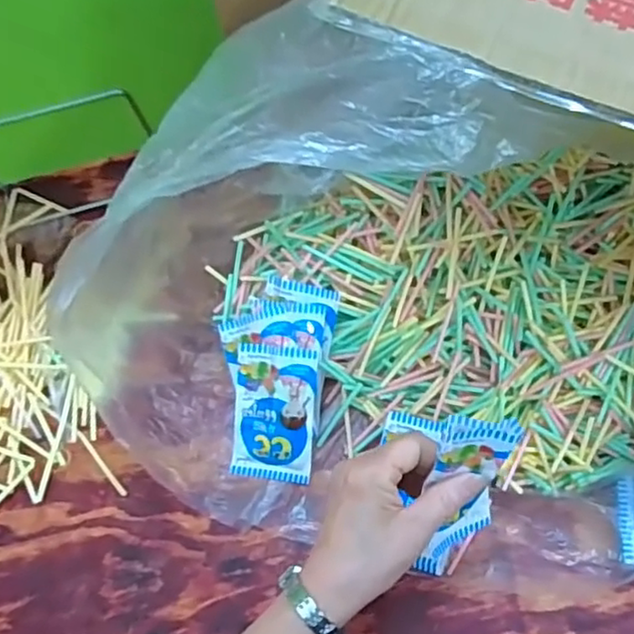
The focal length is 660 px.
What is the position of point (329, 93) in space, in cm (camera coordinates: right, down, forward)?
(0.8, -10.5, 33.2)

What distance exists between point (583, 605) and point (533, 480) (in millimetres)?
99

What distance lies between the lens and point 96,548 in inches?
20.74

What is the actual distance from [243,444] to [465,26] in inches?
13.57

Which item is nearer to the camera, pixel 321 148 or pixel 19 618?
pixel 321 148

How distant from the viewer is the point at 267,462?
521 millimetres

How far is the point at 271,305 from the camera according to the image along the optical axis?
54.0 centimetres

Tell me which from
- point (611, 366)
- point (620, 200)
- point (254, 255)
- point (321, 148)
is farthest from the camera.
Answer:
point (254, 255)

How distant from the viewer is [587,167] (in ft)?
1.693

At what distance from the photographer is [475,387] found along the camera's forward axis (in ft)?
1.616

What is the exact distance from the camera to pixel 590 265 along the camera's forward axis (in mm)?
488

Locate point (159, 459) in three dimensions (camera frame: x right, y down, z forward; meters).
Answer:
(-0.118, 0.112, 0.519)

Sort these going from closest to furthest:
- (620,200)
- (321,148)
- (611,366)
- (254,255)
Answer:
(321,148), (611,366), (620,200), (254,255)

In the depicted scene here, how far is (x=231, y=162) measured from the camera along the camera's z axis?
13.14 inches

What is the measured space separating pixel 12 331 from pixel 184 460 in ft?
0.650

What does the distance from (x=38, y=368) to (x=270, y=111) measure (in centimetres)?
35.5

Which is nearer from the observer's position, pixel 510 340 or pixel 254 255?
pixel 510 340

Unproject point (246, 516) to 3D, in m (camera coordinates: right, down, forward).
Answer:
(-0.052, 0.154, 0.502)

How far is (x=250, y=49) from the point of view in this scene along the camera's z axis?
0.391 m

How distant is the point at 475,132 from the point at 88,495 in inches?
16.40

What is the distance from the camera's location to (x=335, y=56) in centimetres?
34.1

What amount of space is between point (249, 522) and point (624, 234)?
0.371 m
